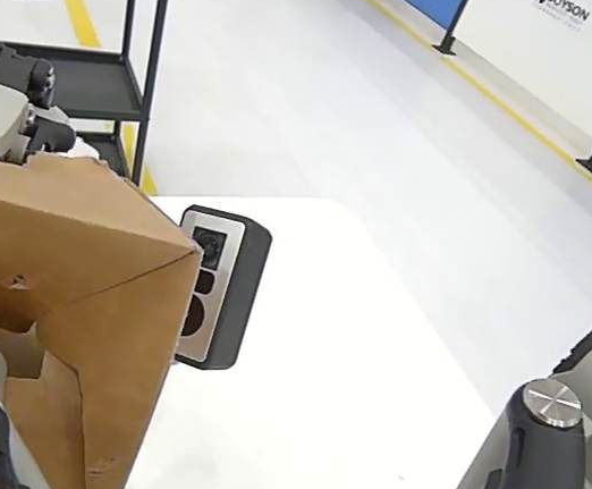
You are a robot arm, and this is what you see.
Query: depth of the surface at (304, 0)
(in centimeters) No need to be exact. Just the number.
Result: 336
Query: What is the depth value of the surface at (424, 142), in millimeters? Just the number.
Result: 2372
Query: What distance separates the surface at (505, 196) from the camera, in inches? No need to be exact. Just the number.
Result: 88
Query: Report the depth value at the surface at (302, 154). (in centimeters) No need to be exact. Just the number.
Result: 199
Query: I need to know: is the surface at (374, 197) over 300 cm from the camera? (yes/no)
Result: no
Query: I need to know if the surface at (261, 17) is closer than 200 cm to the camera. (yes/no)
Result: no
